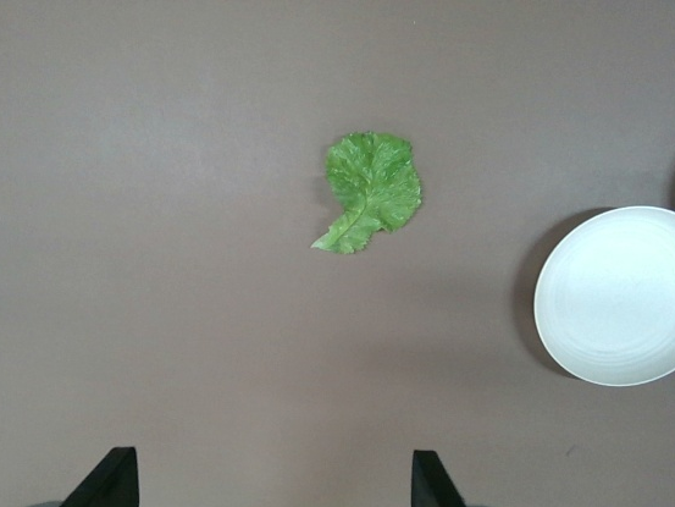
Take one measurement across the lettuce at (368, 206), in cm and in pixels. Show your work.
True size ≈ 14.2 cm
Edge pixels: (362, 248), (380, 133)
Size in the image = √((380 - 362)² + (248 - 133)²) = 116 px
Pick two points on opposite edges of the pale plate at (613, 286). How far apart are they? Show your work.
True size ≈ 22.2 cm
Edge pixels: (612, 210), (612, 385)
Size in the image = 385 - 210 = 175 px
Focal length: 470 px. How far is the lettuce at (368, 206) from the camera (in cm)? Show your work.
Distance from the camera = focal length × true size / size in the image = 470 × 14.2 / 116 = 57.5 cm
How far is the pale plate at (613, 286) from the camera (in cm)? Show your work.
Distance from the camera = focal length × true size / size in the image = 470 × 22.2 / 175 = 59.6 cm
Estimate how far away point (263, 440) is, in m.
0.678
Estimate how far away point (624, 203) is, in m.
0.584
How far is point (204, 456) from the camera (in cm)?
68.9
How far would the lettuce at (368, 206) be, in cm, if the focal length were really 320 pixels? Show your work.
Distance from the camera = focal length × true size / size in the image = 320 × 14.2 / 116 = 39.2 cm
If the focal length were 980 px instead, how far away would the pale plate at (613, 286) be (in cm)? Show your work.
Distance from the camera = focal length × true size / size in the image = 980 × 22.2 / 175 = 124.3 cm
